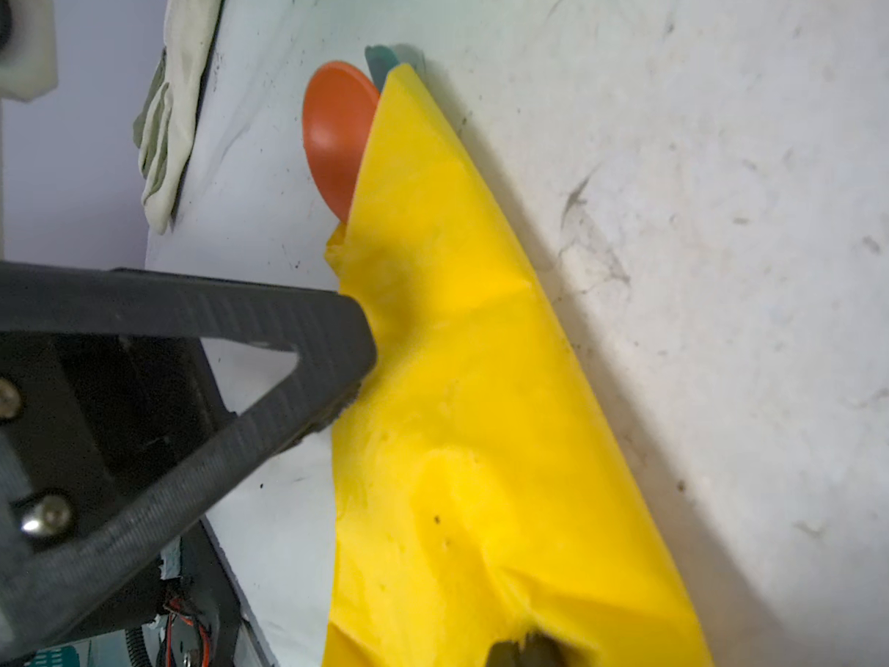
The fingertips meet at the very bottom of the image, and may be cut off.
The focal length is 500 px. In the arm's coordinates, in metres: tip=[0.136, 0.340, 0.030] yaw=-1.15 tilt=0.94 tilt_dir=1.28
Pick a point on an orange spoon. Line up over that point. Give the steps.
Orange spoon: pixel (342, 97)
Where the gripper would land: (560, 642)
Gap right in the image: about -0.060 m
Gap up in the image: about 0.131 m
Image right, in the arm's axes = (cos(yaw), sin(yaw)) = (cos(-1.15), sin(-1.15)) = (0.408, -0.913)
Image up, in the arm's axes = (-sin(yaw), cos(yaw)) = (0.913, 0.408)
Move = gap right * image right + gap up * image up = -0.060 * (0.408, -0.913) + 0.131 * (0.913, 0.408) = (0.095, 0.108) m
Goal = tip + move = (0.136, 0.340) + (0.095, 0.108) = (0.231, 0.448) m
Length of the move = sqrt(0.095^2 + 0.108^2) = 0.144 m
Lined up before moving (within 0.02 m)? 0.144 >= 0.02, so no
